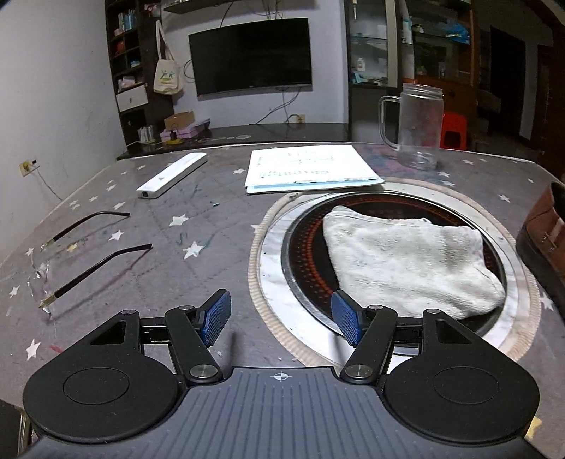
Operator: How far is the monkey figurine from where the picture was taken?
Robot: There isn't a monkey figurine in this view.
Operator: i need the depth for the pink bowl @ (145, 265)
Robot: I'd need a view that shows the pink bowl, and this one doesn't.
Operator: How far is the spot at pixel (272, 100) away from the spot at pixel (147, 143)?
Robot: A straight line from the spot at pixel (272, 100) to the spot at pixel (147, 143) would be 1.167 metres long.
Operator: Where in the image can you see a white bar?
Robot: (173, 175)
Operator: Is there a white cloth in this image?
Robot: yes
